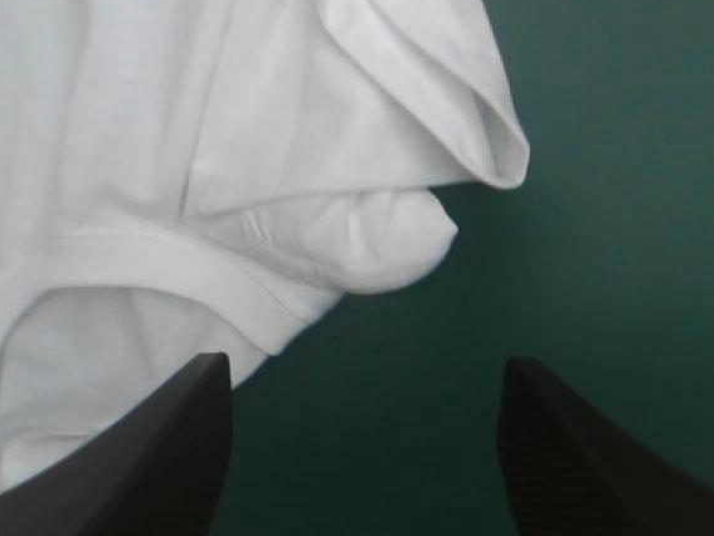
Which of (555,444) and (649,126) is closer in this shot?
(555,444)

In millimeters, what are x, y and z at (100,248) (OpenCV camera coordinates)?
(-102, -8, 248)

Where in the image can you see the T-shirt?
(373,239)

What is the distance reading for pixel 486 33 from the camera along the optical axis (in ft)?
0.71

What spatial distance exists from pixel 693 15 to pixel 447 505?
20.2 cm

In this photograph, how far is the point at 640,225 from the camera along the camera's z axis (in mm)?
222

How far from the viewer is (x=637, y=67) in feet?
0.69

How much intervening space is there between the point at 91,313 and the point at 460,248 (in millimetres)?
150

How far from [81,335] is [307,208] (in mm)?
108

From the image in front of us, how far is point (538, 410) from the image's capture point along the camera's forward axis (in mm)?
100

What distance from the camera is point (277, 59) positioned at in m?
0.23

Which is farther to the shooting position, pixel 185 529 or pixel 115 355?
pixel 115 355

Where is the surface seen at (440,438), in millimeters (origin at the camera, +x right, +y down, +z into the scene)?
(33, 67, 251)

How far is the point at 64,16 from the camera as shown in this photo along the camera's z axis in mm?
234

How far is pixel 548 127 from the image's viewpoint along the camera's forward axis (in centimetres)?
22.0

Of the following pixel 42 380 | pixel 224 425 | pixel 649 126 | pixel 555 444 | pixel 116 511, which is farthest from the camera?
pixel 42 380

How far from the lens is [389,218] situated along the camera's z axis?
0.23 meters

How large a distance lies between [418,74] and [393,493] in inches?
6.54
